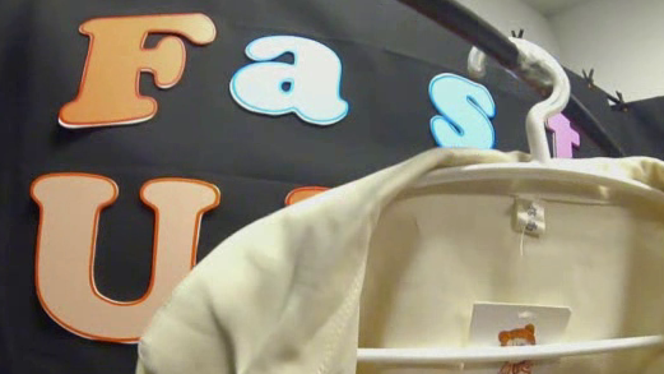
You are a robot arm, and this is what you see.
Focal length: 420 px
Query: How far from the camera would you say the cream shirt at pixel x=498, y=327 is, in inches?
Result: Looks like 6.5 inches.
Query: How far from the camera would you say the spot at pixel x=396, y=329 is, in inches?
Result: Looks like 6.6 inches.
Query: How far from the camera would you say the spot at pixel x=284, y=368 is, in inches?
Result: Looks like 5.4 inches.
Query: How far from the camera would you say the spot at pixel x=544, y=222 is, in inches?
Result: Looks like 7.2 inches.
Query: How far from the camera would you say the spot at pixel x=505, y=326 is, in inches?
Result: Looks like 6.5 inches.
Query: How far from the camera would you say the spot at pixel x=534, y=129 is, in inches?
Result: Looks like 7.3 inches.
